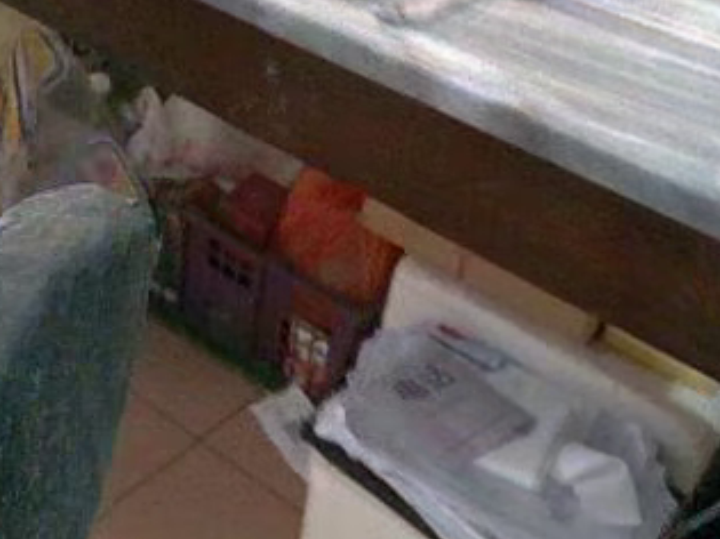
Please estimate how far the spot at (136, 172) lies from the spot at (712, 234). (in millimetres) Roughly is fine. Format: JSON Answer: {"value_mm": 971}
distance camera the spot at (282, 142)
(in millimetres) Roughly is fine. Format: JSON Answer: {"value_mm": 529}
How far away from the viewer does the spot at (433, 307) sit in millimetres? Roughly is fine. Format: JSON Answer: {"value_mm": 1029}
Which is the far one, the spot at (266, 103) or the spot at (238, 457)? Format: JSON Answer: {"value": "spot at (238, 457)"}
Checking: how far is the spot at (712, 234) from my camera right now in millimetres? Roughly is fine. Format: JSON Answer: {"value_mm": 365}
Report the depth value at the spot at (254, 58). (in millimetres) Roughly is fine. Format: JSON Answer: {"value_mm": 515}
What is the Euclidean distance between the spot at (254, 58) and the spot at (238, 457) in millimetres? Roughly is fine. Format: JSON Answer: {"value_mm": 726}
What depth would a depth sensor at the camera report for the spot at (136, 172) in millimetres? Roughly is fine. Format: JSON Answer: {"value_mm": 1226}
